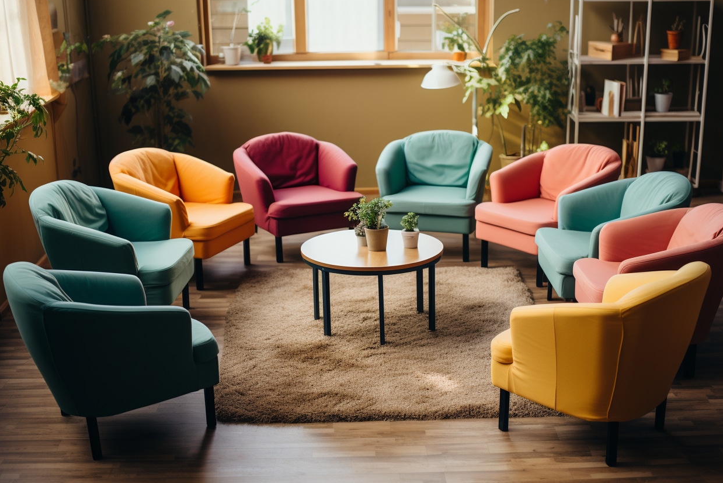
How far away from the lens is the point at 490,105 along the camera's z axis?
22.9 ft

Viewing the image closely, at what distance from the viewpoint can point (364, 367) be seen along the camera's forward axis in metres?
4.05

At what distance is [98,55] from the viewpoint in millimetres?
7132

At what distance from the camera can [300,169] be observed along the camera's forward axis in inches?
243

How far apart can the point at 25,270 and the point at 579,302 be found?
278cm

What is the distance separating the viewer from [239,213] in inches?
212

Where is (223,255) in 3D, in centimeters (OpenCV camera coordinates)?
(-107, 11, 596)

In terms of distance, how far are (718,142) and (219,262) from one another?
4.97m

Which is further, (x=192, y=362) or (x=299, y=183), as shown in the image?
(x=299, y=183)

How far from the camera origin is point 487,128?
7404 millimetres

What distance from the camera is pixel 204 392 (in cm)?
350

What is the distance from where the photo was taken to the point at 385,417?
3.58m

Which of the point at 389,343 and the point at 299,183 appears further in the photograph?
the point at 299,183

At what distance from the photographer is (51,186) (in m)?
4.34

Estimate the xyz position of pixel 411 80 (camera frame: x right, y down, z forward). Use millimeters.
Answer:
(476, -1533, 7272)

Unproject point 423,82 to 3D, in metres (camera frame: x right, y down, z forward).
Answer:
(0.51, -1.30, 6.26)

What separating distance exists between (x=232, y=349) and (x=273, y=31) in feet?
13.3

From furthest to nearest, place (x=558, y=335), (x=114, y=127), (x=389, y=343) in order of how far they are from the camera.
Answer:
(x=114, y=127) → (x=389, y=343) → (x=558, y=335)

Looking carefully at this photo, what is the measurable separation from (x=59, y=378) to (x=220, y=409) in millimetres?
796

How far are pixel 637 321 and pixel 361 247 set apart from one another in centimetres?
199

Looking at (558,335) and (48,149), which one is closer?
(558,335)

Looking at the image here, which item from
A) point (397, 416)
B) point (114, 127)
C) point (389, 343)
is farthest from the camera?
point (114, 127)

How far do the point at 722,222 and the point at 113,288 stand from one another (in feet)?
9.48
